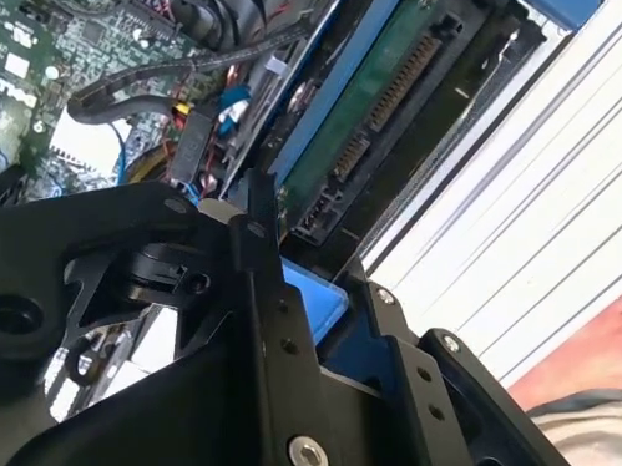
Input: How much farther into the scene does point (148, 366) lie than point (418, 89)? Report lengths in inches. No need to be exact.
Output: 5 in.
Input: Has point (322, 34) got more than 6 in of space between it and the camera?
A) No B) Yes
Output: B
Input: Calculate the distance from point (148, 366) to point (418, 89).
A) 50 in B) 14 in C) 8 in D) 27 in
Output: C
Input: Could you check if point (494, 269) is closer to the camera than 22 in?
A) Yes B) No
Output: A
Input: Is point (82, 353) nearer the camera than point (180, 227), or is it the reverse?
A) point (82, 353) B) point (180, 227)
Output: B
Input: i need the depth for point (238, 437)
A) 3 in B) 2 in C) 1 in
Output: A
